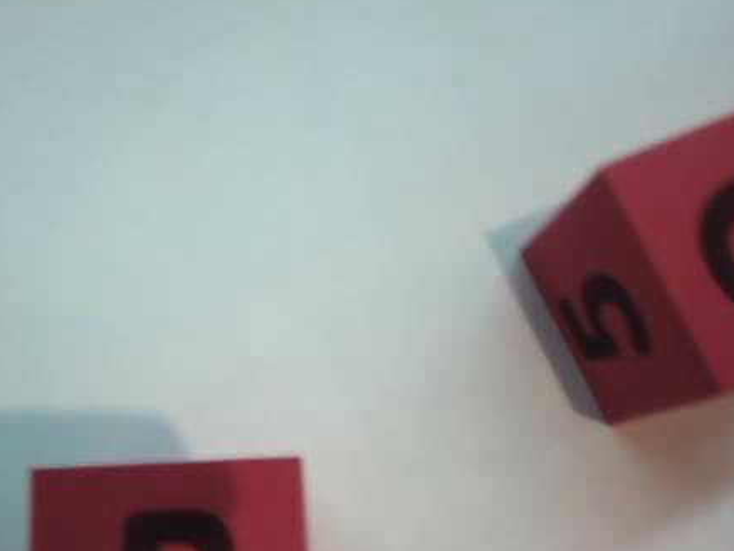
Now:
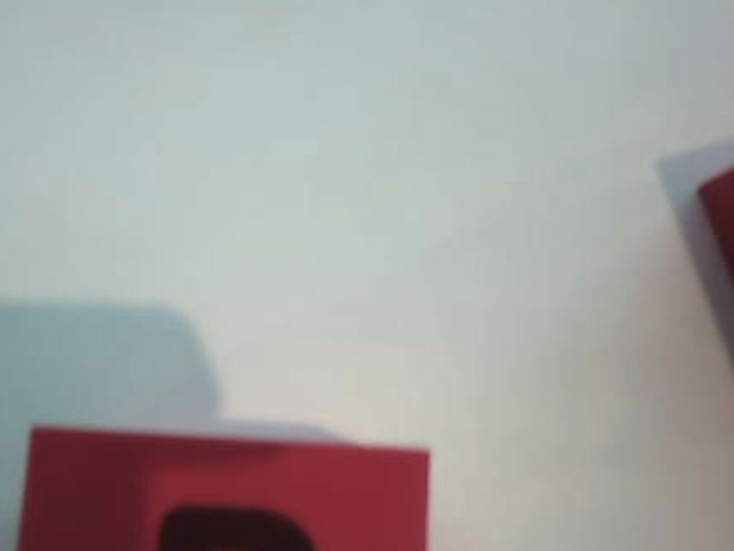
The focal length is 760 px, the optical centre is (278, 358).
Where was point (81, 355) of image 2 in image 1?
[69, 433]
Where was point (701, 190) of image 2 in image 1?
[522, 251]
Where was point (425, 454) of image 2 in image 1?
[298, 459]
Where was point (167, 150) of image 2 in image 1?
[122, 274]
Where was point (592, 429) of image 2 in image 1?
[462, 446]
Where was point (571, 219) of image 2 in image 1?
[428, 291]
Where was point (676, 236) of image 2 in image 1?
[508, 294]
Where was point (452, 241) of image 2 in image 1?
[341, 317]
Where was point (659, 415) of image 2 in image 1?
[512, 430]
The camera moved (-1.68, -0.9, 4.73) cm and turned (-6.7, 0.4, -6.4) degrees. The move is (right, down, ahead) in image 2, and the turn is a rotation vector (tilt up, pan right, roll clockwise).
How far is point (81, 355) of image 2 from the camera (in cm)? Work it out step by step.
In image 1: (69, 433)
Lens distortion: small
With the camera's turn undone = (69, 433) rotated by (6.7, -0.4, 6.4) degrees = (62, 320)
Shift in y = 320 - 355 = -35 px
Pixels from centre = 320 - 358 = -38 px
Depth = (focal length × move down - pixels from centre × move ahead) / shift = (760 × (-0.9) - (-38) × 4.73) / (-35) = (-684 - (-179.74)) / (-35) = -504.26 / (-35) = 14.4 cm
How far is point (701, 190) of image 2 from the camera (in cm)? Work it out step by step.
In image 1: (522, 251)
Lens distortion: small
With the camera's turn undone = (522, 251) rotated by (6.7, -0.4, 6.4) degrees = (537, 187)
Shift in x = 537 - 701 = -164 px
Pixels from centre = 537 - 278 = 259 px
Depth = (focal length × move right - pixels from centre × move ahead) / shift = (760 × (-1.68) - 259 × 4.73) / (-164) = (-1276.8 - 1225.07) / (-164) = -2501.87 / (-164) = 15.3 cm
